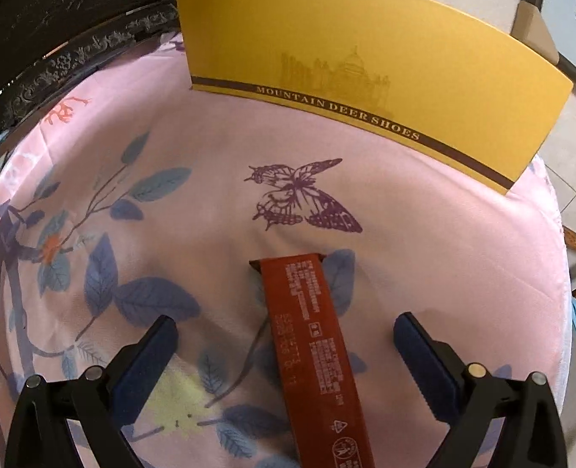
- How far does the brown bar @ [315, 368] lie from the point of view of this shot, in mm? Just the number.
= 83
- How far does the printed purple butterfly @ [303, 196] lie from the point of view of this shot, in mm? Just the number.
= 150
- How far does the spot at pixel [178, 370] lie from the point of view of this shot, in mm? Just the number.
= 95
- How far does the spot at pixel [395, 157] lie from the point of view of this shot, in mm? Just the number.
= 172
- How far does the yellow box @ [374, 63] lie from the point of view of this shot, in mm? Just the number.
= 143
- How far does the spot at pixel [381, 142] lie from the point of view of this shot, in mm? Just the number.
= 182
